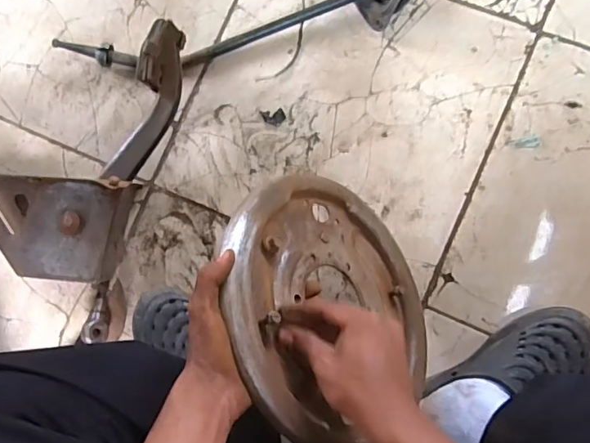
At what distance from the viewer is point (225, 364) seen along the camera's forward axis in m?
0.422

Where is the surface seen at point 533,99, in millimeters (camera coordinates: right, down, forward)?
(304, -157, 684)

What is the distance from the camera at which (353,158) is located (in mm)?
684

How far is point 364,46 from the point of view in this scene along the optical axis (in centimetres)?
69.7

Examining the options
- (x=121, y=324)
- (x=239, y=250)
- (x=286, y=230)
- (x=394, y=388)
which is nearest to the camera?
(x=394, y=388)

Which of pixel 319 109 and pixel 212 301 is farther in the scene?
pixel 319 109

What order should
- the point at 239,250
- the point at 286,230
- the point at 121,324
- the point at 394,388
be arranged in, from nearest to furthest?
the point at 394,388 → the point at 239,250 → the point at 286,230 → the point at 121,324

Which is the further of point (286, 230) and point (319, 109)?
point (319, 109)

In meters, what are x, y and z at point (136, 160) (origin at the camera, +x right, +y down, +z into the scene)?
(-0.207, -0.079, 0.630)

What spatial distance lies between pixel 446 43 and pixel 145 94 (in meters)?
0.417

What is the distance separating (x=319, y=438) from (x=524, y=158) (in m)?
0.447

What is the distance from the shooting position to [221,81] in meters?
0.693

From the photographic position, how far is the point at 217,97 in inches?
27.24

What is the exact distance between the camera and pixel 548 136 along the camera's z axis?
0.688m

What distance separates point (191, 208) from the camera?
682 millimetres

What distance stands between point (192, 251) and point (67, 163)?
0.224m

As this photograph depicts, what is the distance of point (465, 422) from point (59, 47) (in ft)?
2.287

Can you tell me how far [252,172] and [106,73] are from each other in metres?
0.256

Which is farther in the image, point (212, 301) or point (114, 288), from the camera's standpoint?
point (114, 288)

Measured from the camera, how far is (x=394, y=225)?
0.673 meters

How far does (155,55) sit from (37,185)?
0.723ft

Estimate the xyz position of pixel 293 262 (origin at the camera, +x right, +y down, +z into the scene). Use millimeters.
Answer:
(-3, 44, 530)

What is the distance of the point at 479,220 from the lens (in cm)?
67.5
